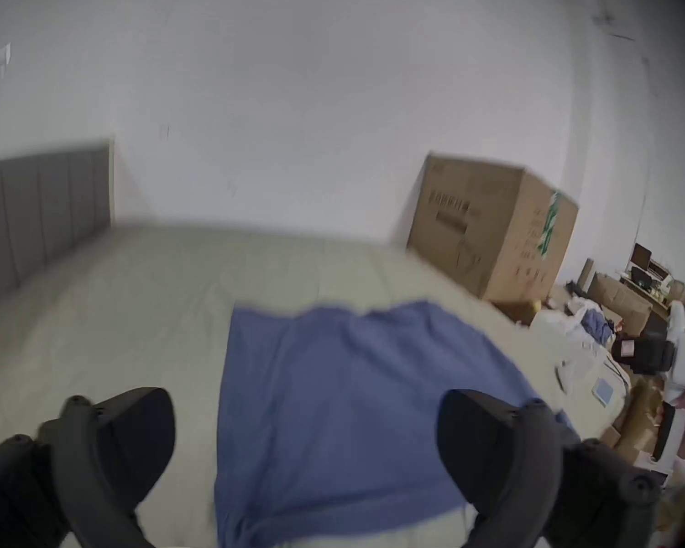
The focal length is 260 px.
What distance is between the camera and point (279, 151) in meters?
1.015

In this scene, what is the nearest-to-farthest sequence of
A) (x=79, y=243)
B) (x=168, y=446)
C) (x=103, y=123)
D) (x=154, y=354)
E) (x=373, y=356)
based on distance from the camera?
(x=168, y=446)
(x=154, y=354)
(x=373, y=356)
(x=79, y=243)
(x=103, y=123)

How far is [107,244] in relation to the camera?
0.653 metres

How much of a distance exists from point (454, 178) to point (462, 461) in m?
1.179

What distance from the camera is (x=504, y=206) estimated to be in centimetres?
78.7

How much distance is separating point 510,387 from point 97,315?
90.3cm

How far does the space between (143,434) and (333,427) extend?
0.316 meters

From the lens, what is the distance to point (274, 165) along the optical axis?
1.036m

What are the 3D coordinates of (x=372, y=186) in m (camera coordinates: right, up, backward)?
(0.152, 0.421, -1.203)

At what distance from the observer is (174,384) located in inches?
12.35

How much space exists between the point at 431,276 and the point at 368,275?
0.955 feet

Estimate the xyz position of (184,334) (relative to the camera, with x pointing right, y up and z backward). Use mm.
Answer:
(-292, -117, -414)

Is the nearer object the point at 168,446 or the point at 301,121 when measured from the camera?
the point at 168,446

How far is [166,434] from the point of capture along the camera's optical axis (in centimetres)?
6.6

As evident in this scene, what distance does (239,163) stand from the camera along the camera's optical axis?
3.232 ft

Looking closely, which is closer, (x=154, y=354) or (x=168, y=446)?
(x=168, y=446)

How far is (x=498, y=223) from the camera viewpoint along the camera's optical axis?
81.5 cm

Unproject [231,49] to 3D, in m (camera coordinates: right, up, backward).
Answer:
(-0.427, 0.944, -0.739)

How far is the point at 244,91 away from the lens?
33.46 inches

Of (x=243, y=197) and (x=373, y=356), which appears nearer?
(x=373, y=356)

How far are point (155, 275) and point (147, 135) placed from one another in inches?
28.84

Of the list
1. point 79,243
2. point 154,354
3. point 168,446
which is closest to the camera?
point 168,446

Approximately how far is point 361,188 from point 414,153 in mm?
335
